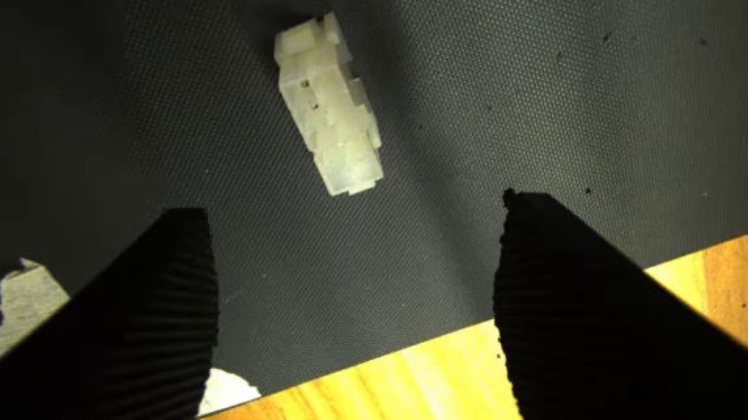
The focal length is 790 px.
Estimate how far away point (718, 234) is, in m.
0.201
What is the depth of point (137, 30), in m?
0.155
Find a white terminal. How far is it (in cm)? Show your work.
Position in the image: (328, 106)
Edges: (296, 24), (362, 191)
Size in pixels = √((362 - 296)² + (191 - 24)²) = 180 px
Physical size ≈ 3.7 cm
Distance from the camera = focal length × physical size / size in pixels = 790 × 3.7 / 180 = 16.2 cm
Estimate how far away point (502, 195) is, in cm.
18.6
